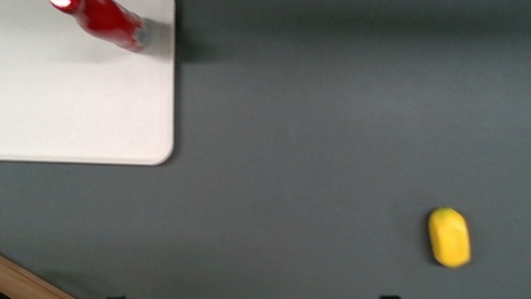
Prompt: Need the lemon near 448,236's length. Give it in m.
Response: 0.083 metres.

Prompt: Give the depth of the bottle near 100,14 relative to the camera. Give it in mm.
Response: 495 millimetres.

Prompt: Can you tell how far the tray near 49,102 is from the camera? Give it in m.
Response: 0.649 metres.

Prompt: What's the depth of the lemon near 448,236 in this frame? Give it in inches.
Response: 22.6 inches.

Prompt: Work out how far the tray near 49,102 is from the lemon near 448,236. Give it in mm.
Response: 615 millimetres.

